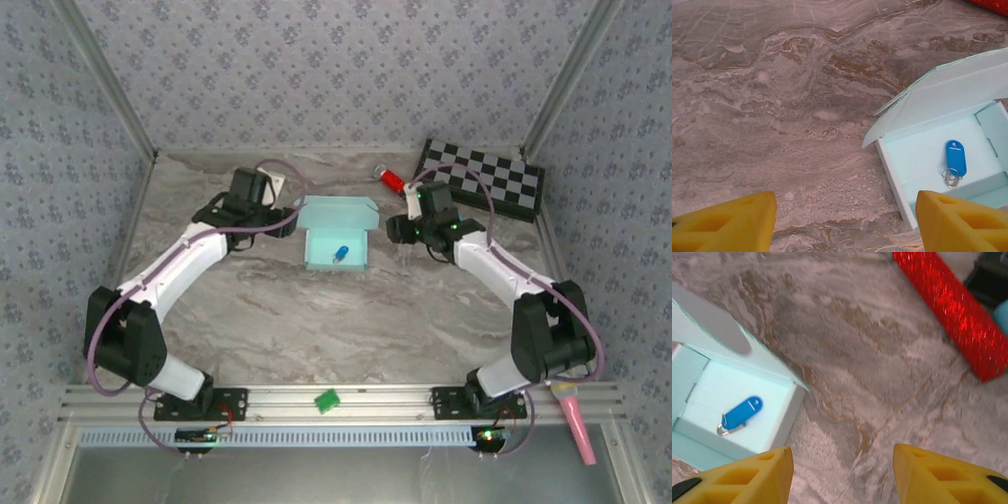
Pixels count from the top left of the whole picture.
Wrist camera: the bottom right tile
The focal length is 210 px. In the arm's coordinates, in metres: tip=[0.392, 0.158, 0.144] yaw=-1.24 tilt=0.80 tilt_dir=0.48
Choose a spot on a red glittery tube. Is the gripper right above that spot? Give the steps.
Red glittery tube: at (950, 310)
Going straight down, the gripper lands at: (861, 453)
Gap right in the picture: about 0.101 m
Gap up in the picture: about 0.138 m
Picture right, in the arm's axes = (cos(yaw), sin(yaw)) = (cos(-1.24), sin(-1.24)) = (0.325, -0.946)
Picture up, in the arm's axes = (-sin(yaw), cos(yaw)) = (0.946, 0.325)
Move = gap right * picture right + gap up * picture up = 0.101 * (0.325, -0.946) + 0.138 * (0.946, 0.325) = (0.163, -0.051) m
New position = tip + move = (0.392, 0.158) + (0.163, -0.051) = (0.555, 0.107) m
Length of the move = sqrt(0.163^2 + (-0.051)^2) = 0.171 m
Lined up (within 0.02 m)? 0.171 >= 0.02, so no
